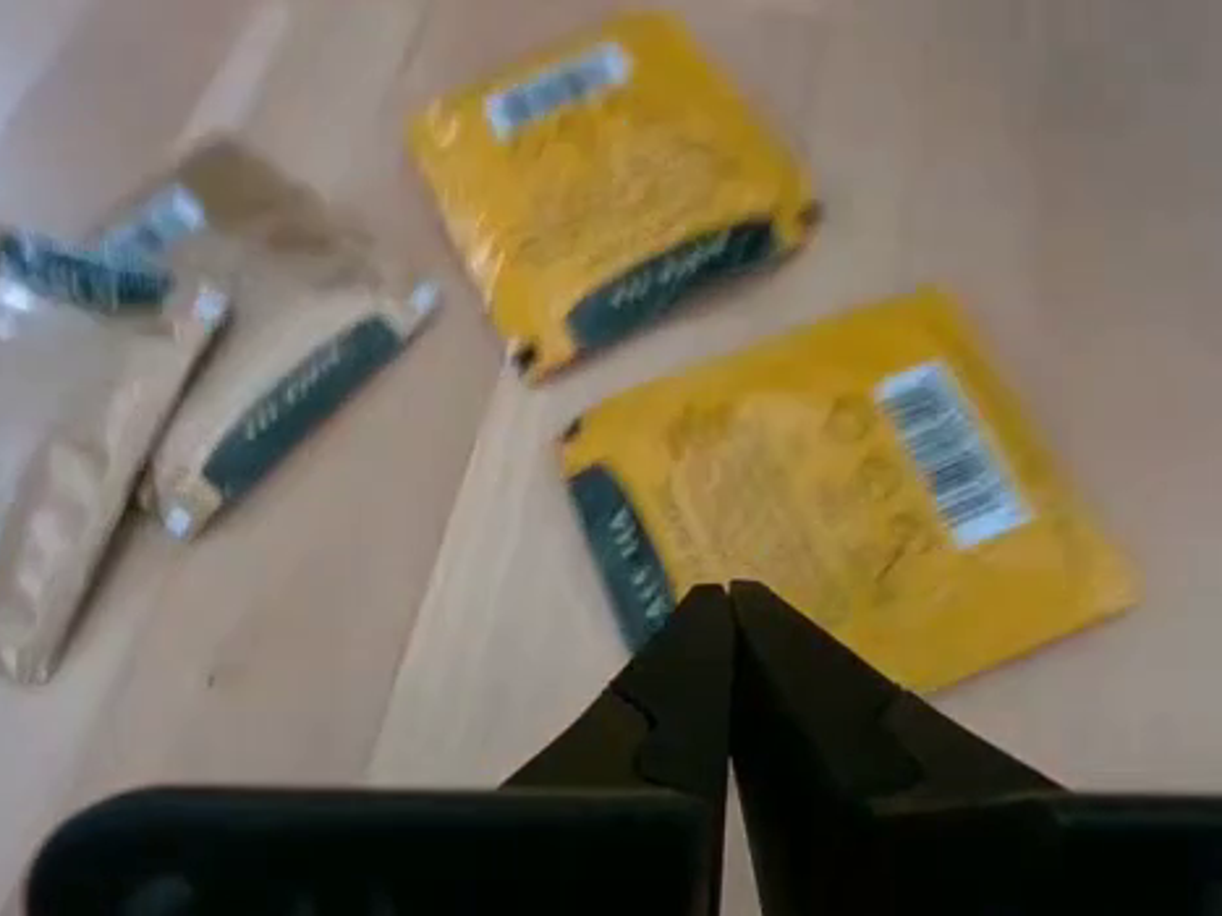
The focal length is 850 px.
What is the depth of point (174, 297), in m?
0.160
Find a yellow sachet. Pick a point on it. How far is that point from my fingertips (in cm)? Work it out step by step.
Where the fingertips would meet: pixel (730, 626), depth ≈ 11.0 cm
Yellow sachet: pixel (828, 469), depth ≈ 14.0 cm
Forward = object depth - fingertip depth = 14.0 - 11.0 = 3.0 cm
Right of the fingertips ≈ 1.9 cm
Down from the fingertips ≈ -2.1 cm
Straight-line distance = sqrt(forward^2 + right^2 + down^2) = sqrt(3.0^2 + 1.9^2 + (-2.1)^2) = 4.1 cm
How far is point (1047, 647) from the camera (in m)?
0.127
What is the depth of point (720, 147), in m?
0.165
